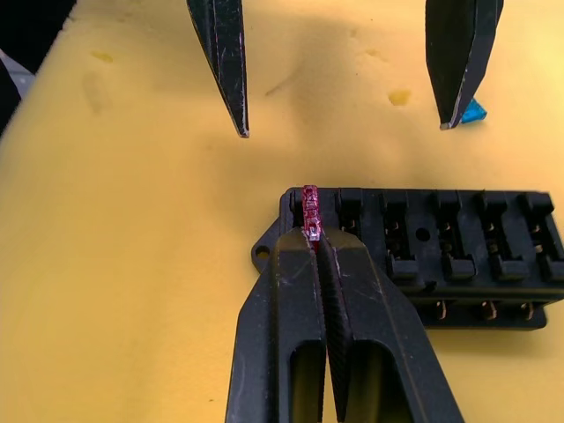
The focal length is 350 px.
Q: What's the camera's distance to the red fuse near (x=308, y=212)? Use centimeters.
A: 10.2 cm
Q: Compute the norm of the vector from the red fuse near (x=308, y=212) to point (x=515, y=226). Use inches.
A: 2.8 in
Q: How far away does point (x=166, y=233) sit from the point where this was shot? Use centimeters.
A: 12.9 cm
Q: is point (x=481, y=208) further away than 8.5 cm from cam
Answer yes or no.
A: Yes
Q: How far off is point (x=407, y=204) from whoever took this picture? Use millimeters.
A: 117 mm
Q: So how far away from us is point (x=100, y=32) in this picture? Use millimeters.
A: 181 mm
